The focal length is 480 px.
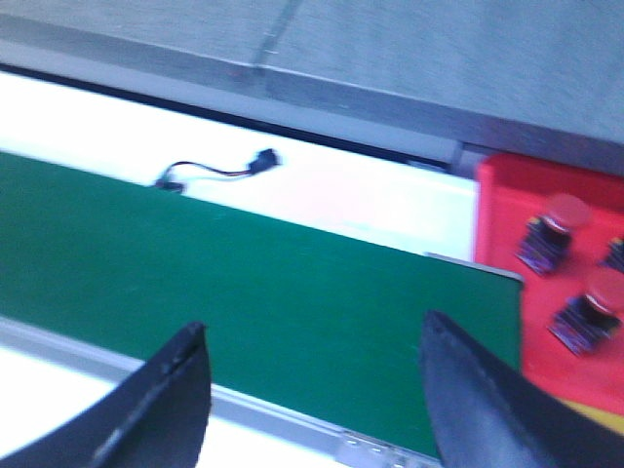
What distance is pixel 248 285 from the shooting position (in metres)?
0.369

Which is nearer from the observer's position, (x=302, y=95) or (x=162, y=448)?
(x=162, y=448)

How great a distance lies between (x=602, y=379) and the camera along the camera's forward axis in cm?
39.9

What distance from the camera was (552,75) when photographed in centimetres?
50.9

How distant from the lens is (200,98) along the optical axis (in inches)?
22.24

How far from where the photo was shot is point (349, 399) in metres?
0.318

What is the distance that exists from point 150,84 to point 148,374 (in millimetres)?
552

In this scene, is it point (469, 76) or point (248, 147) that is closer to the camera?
point (469, 76)

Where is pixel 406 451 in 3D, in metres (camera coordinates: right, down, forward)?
(0.060, 0.141, 0.299)

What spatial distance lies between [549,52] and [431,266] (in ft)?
1.050

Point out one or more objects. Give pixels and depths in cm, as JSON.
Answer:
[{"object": "red tray", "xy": [556, 263], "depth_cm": 45.0}]

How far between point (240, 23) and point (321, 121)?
14.4 centimetres

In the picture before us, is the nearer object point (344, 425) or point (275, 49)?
point (344, 425)

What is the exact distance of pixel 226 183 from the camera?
20.71 inches

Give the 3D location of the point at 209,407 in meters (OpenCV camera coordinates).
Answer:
(-0.023, 0.042, 0.110)

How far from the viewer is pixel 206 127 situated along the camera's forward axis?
58.3 cm

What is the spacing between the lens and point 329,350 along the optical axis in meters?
0.339

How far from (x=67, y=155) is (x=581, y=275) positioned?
0.554 metres
